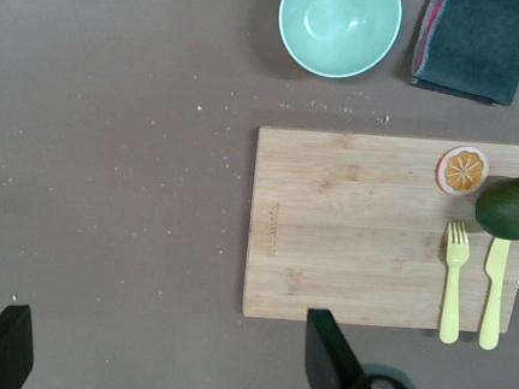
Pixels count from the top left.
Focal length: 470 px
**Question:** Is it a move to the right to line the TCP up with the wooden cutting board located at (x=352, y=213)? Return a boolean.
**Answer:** true

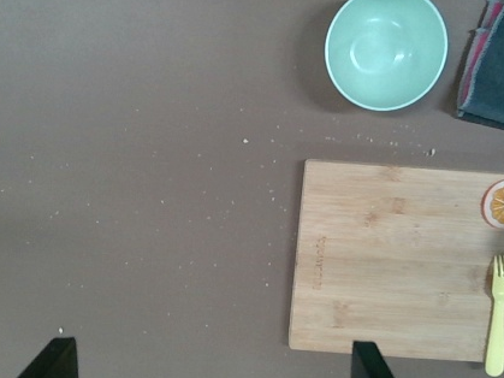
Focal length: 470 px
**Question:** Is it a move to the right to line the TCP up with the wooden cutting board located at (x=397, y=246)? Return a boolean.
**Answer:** true

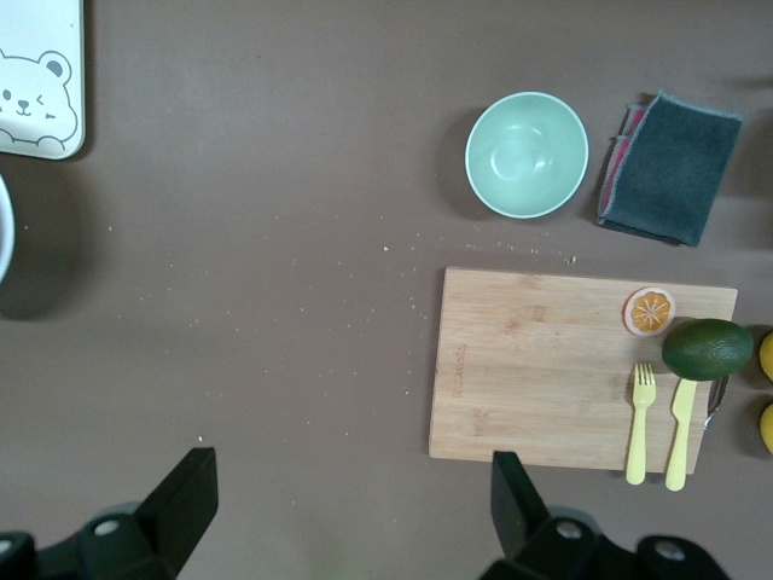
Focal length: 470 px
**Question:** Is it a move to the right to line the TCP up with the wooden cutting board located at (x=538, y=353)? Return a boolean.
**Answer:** true

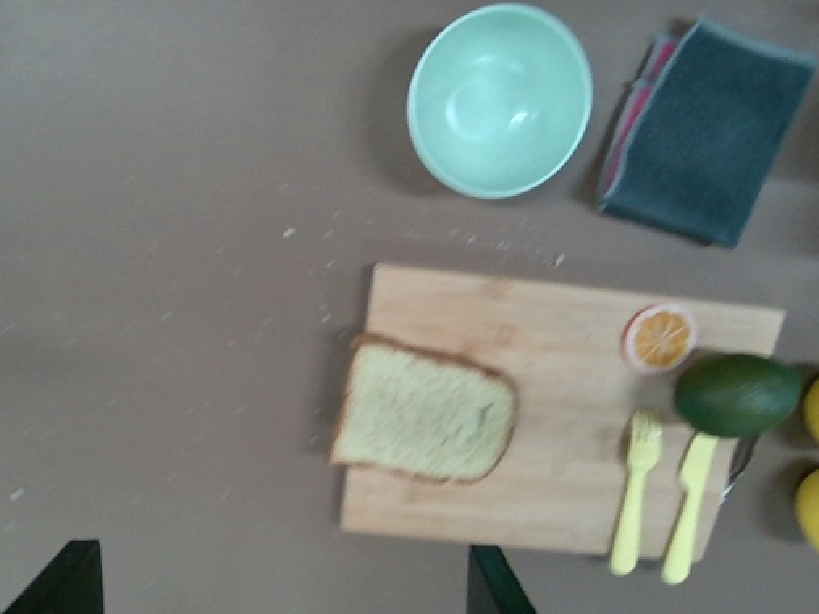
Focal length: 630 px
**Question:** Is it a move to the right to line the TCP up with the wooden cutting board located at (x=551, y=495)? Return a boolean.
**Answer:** true

